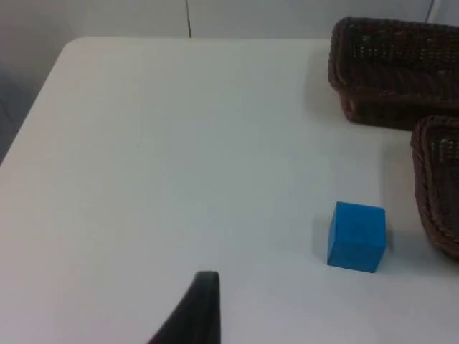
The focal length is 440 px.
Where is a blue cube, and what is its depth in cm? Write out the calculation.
Pixel: (356, 236)
Endpoints: (353, 269), (362, 205)
Size in the image = √((362 - 353)² + (269 - 205)²) = 65 px
True size ≈ 6.7 cm
Depth = focal length × true size / size in the image = 440 × 6.7 / 65 = 45.4 cm
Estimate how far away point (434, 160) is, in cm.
53.4
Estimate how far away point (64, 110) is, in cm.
63.2
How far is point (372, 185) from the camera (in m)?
0.534
